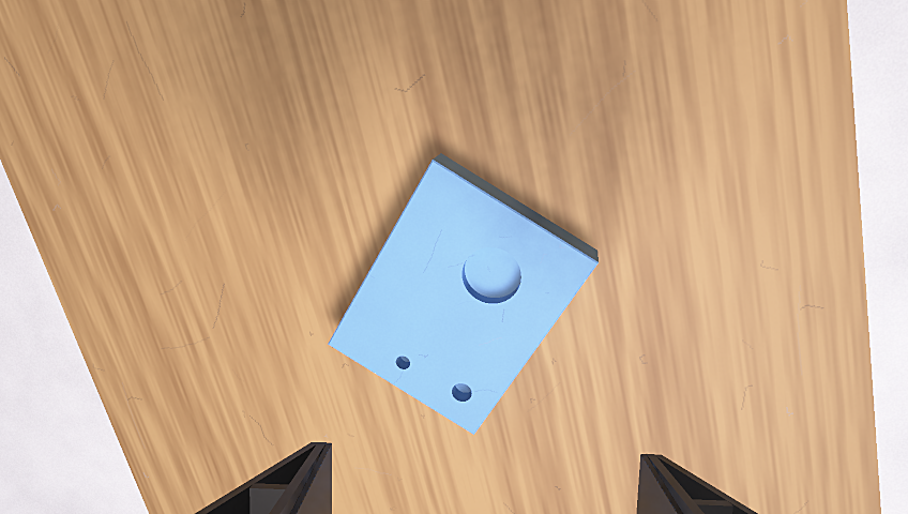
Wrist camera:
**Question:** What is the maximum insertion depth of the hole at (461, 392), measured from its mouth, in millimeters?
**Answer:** Around 7mm

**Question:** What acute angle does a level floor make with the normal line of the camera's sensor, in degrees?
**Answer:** Around 69°

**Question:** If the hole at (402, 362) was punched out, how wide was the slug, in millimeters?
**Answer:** Around 6mm

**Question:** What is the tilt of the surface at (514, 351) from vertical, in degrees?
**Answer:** Around 90°

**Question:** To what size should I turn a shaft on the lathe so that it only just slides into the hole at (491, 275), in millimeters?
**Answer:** Around 21mm

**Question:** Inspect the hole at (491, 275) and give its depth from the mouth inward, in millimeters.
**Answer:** Around 6mm

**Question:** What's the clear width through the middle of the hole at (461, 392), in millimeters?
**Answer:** Around 8mm

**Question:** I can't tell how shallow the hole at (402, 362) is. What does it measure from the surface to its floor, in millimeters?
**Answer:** Around 6mm

